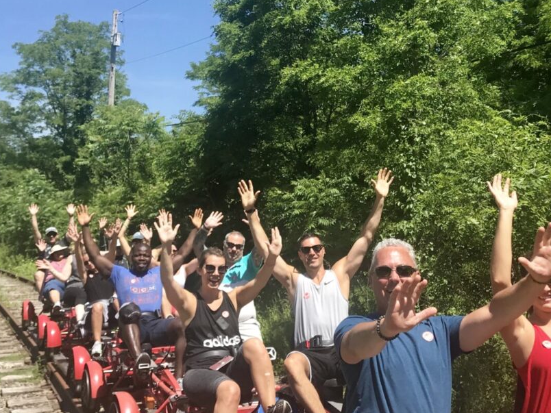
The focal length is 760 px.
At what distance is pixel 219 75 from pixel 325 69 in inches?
274

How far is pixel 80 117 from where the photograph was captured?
157ft

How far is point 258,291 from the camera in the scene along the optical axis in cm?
634

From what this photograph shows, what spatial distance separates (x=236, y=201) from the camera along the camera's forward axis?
19.7 m

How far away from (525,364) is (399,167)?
6417 millimetres

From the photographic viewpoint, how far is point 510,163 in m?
7.28

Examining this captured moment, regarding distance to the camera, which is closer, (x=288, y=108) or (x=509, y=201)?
(x=509, y=201)

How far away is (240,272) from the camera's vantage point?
25.7 feet

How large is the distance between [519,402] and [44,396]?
7.60 metres

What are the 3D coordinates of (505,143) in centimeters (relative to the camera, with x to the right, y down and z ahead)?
(234, -64, 757)

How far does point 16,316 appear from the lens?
1718 cm

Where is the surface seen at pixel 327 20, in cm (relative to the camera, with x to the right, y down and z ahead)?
(111, -395, 1583)

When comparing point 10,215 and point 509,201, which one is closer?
point 509,201

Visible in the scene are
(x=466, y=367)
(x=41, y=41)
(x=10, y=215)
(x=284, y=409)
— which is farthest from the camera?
(x=41, y=41)

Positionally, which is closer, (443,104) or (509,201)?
(509,201)

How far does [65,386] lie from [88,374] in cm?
168

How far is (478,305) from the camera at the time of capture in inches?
278

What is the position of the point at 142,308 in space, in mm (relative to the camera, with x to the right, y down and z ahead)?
(-1453, 1116, 8460)

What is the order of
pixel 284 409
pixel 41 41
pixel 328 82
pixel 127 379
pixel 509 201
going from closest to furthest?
pixel 509 201 < pixel 284 409 < pixel 127 379 < pixel 328 82 < pixel 41 41

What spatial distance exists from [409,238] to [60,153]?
41120mm

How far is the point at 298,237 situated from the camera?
1493cm

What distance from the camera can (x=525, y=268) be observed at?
122 inches

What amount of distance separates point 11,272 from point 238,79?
15082 millimetres
